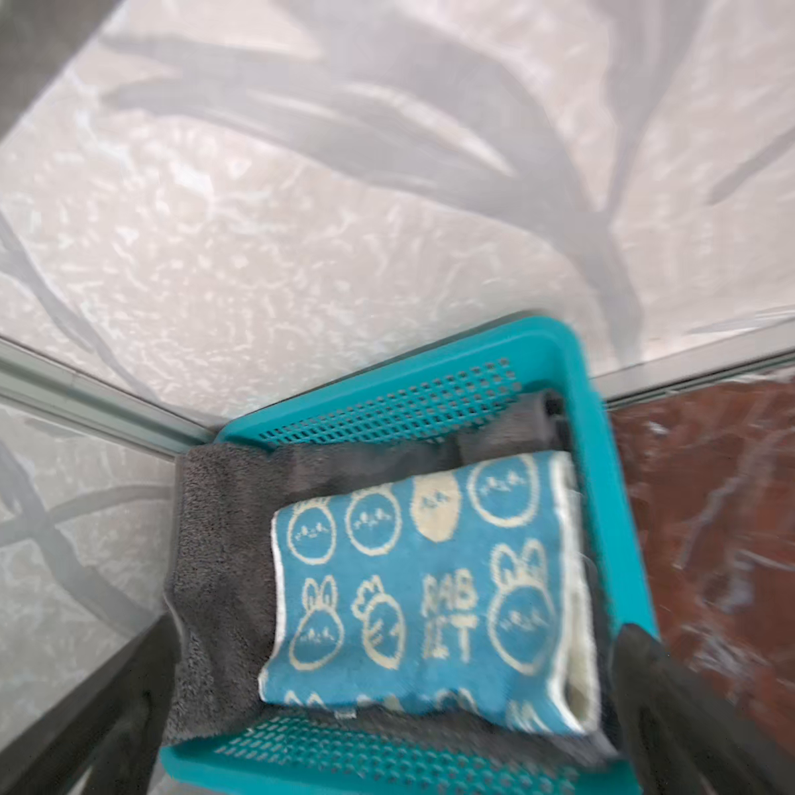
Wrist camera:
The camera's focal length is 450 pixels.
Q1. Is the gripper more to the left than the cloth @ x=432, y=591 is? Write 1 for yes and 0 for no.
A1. 1

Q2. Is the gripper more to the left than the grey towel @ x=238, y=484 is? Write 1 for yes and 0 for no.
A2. 0

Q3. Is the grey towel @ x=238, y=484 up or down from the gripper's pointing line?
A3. down

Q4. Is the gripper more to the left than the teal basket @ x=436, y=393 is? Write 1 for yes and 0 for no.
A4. 1

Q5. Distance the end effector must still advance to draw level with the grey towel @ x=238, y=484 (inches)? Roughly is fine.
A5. 11 inches

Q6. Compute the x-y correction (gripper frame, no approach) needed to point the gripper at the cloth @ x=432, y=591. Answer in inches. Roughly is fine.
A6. right by 1 inch, down by 7 inches

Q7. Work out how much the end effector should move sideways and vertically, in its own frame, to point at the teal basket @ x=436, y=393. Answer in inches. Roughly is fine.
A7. right by 2 inches, down by 3 inches

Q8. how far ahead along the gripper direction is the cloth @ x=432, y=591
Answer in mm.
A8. 162 millimeters

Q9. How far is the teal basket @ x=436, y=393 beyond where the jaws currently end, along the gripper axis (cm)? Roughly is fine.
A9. 26 centimeters

